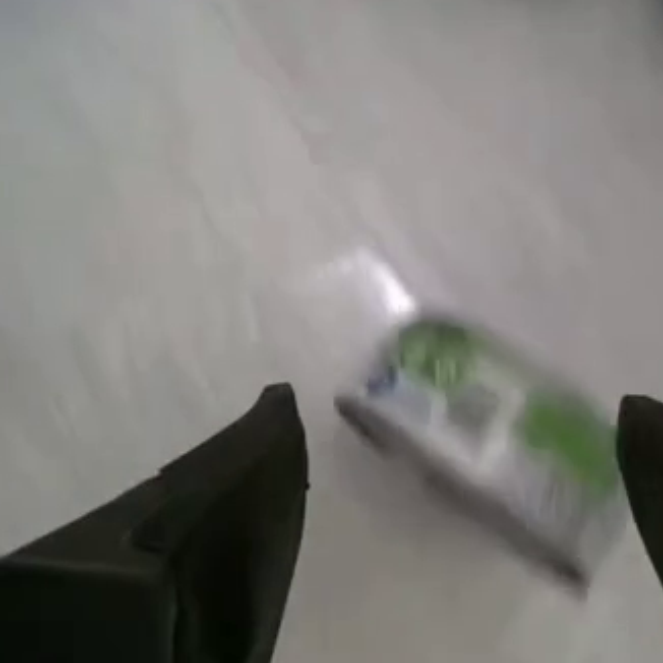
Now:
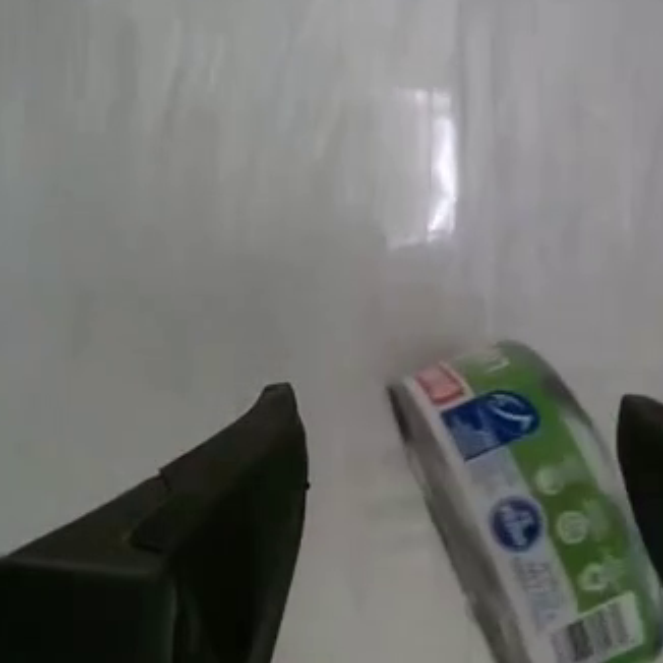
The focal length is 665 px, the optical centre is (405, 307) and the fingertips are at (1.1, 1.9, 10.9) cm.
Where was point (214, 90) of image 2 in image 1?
[161, 338]
